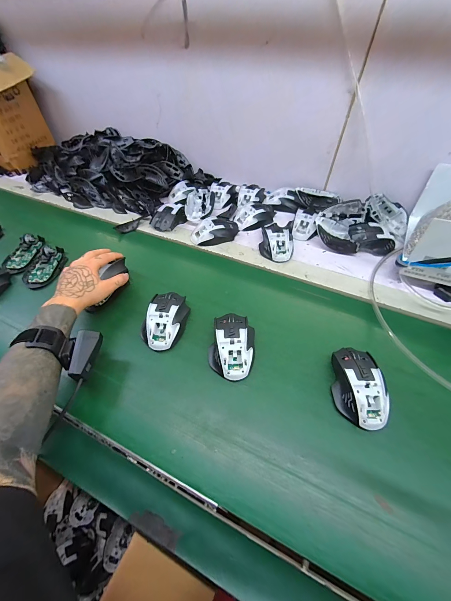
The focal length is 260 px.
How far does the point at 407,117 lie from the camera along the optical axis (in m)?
0.545

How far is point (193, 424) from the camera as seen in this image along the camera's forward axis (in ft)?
1.206

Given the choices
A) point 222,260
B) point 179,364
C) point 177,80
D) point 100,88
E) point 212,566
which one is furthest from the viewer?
point 100,88

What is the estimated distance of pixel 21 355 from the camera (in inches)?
12.01

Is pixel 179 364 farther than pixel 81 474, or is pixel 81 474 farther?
pixel 179 364

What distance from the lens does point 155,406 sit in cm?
38.7

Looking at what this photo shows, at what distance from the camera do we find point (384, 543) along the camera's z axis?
29.0cm

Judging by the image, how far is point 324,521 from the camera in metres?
0.300

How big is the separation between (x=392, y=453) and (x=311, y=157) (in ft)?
2.016

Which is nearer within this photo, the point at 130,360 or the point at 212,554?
the point at 212,554

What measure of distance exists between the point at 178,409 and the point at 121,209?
21.51 inches

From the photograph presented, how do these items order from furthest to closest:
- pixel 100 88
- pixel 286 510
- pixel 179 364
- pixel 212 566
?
1. pixel 100 88
2. pixel 179 364
3. pixel 286 510
4. pixel 212 566

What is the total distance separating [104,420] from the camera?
1.207 ft

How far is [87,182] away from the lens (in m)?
0.700

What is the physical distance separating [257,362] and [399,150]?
57.7 cm

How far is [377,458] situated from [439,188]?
55.3 cm

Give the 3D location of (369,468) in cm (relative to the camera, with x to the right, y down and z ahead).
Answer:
(18.9, 22.1, 33.7)

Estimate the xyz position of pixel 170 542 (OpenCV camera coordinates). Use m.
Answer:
(-0.063, 0.274, 0.284)

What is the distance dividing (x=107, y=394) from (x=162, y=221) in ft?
1.348

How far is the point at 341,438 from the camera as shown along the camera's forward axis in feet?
1.172

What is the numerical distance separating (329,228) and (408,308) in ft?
0.763

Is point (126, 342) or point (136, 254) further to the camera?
point (136, 254)

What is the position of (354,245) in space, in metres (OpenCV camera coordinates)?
(0.276, -0.118, 0.558)
